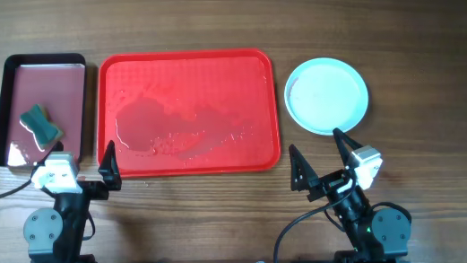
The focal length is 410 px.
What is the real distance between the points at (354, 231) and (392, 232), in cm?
8.5
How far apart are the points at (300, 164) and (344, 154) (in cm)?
11.5
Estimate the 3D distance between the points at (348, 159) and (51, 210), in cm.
51.7
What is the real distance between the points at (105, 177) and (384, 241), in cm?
45.0
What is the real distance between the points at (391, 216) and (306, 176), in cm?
13.8
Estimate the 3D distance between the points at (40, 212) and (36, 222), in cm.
1.5
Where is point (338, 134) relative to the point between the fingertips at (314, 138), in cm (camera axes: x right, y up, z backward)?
4.7, 0.8, -1.0
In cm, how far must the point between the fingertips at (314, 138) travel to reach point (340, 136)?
5.0
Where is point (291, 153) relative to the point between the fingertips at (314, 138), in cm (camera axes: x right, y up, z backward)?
-4.4, -2.6, 1.7
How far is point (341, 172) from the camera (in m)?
0.679
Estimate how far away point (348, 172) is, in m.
0.737
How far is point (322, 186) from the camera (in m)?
0.669
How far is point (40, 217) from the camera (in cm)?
59.2
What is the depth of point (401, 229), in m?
0.586
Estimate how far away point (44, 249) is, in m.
0.572
